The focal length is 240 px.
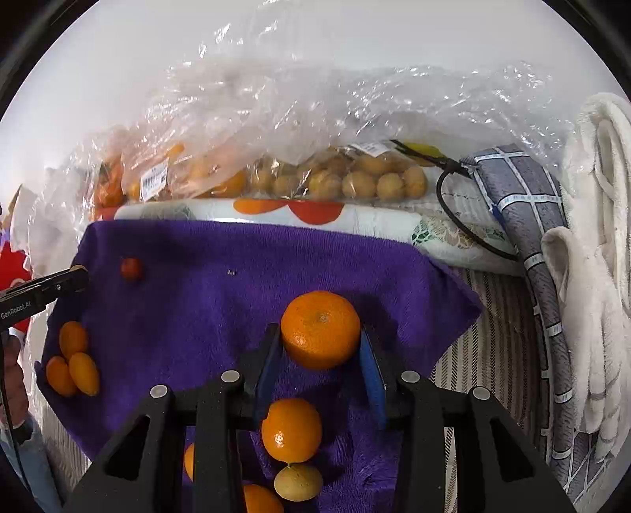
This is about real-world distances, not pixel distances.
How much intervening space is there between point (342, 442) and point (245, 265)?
0.417 feet

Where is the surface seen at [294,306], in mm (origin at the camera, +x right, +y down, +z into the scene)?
(-12, 18, 115)

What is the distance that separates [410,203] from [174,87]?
0.868ft

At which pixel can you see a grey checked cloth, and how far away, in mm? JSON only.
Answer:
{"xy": [524, 205], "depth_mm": 114}

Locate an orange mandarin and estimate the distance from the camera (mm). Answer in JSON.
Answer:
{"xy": [320, 315], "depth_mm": 110}

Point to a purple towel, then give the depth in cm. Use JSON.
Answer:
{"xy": [221, 299], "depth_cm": 15.8}

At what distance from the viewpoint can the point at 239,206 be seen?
6.61 inches

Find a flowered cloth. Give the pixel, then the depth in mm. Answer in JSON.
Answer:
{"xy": [355, 220], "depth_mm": 153}

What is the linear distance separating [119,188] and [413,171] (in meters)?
0.352

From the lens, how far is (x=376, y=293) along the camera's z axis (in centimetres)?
13.0

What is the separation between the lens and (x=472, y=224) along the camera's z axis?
0.151m

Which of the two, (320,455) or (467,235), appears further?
(467,235)

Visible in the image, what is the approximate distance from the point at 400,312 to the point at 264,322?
3.22 inches

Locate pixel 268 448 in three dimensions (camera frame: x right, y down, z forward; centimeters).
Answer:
(-2.6, 8.9, 9.5)

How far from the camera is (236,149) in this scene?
18.1 cm

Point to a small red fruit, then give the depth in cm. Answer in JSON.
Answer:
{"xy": [131, 268], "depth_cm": 16.6}

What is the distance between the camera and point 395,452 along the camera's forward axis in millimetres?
79

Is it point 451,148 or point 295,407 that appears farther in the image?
point 451,148

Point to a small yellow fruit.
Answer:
(298, 482)

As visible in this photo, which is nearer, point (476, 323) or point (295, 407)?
point (295, 407)

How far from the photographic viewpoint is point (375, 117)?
0.124 metres

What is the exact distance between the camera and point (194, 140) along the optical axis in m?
0.190

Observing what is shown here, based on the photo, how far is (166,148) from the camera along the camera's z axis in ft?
0.653
